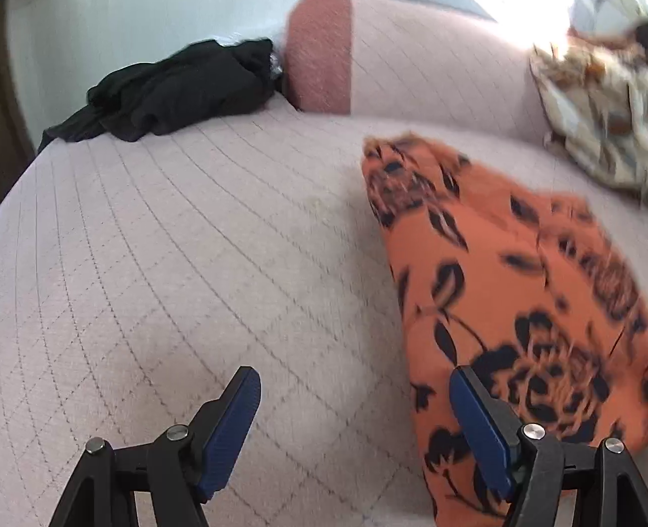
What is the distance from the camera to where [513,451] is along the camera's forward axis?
0.181 ft

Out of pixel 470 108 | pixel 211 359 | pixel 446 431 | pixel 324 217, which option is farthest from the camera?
pixel 470 108

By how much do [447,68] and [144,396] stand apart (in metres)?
0.514

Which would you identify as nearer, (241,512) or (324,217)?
(241,512)

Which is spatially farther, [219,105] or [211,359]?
[219,105]

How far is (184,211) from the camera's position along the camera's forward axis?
9.18 inches

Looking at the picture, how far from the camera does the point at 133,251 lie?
203 mm

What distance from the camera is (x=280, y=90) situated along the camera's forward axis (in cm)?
43.3

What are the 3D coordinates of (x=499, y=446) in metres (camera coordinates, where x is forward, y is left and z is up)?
(0.059, -0.045, -0.047)

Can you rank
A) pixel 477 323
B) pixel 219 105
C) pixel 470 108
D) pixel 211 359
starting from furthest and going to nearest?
pixel 470 108 > pixel 219 105 > pixel 211 359 > pixel 477 323

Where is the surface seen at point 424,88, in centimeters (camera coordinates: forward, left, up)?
(38.1, -14.0, 26.1)

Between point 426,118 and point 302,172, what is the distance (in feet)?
0.823

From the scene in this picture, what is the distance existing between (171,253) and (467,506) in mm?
225

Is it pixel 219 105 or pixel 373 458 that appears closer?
pixel 373 458

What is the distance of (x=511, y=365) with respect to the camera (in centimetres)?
10.5

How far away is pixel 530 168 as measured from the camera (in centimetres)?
33.9

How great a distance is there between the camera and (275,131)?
1.105 feet

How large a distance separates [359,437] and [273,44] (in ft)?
1.659

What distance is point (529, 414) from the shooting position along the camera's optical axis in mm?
93

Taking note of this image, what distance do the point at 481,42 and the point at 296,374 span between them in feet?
1.756

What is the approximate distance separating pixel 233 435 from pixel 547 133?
60.4 cm

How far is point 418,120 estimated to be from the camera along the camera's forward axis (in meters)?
0.404

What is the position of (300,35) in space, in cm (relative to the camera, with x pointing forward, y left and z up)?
(35.2, 4.3, 32.9)
